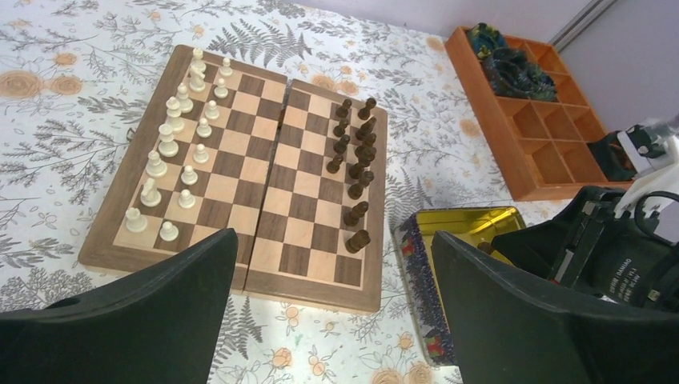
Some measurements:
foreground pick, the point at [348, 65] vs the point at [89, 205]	point at [89, 205]
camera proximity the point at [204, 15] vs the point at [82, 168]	point at [82, 168]
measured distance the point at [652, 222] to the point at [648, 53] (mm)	541
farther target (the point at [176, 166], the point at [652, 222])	point at [176, 166]
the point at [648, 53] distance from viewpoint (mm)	617
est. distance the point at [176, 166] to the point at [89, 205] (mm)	89
